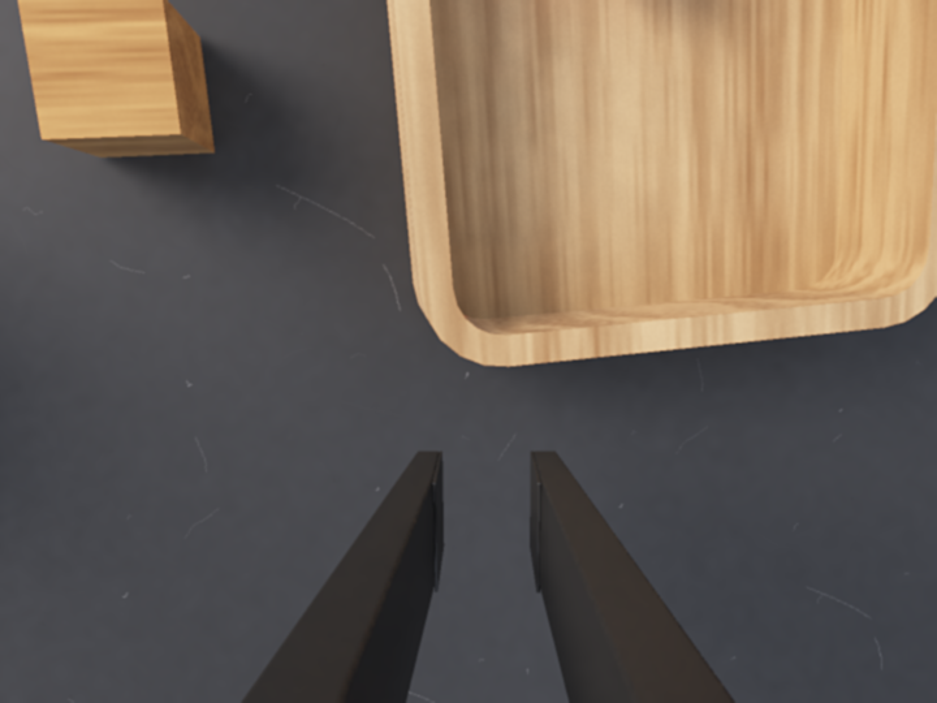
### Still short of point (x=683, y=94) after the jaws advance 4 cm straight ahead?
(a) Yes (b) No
a

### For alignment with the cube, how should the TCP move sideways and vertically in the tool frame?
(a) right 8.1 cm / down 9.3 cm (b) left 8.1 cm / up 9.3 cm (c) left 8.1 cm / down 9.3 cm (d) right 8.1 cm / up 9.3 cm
b

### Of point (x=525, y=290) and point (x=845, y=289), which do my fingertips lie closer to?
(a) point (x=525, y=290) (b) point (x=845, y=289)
a

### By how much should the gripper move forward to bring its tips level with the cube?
0.7 cm.

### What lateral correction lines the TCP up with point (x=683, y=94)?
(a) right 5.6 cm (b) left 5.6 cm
a

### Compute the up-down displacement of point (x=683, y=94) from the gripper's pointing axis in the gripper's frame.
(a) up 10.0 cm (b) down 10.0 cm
a

